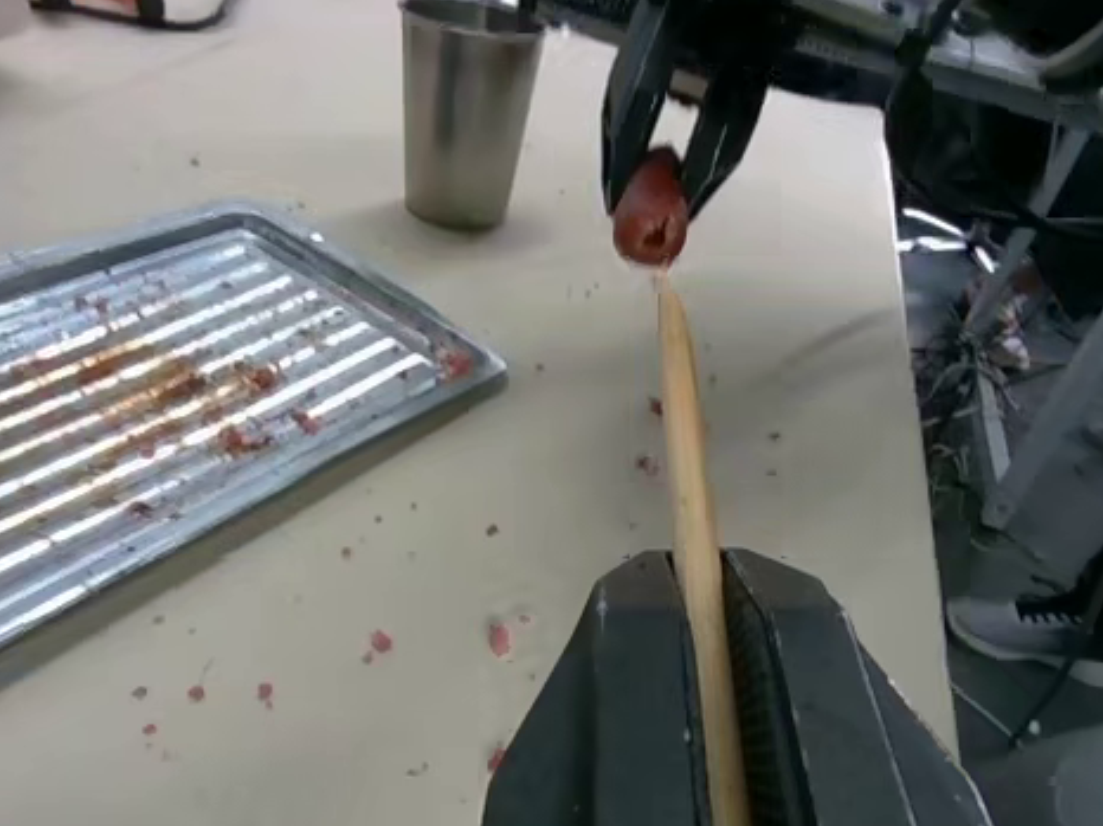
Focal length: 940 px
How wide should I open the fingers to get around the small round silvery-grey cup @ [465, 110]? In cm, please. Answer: Maybe 5.4 centimeters.
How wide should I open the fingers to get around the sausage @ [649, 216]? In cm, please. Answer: Maybe 2.0 centimeters.
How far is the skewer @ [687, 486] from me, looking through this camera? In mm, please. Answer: Around 109 millimeters.
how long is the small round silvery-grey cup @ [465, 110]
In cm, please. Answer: Estimated 9.9 centimeters.
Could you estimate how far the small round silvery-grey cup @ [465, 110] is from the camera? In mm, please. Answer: 398 millimeters, roughly.
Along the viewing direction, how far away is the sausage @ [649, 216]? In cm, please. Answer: Somewhere near 24.3 centimeters.
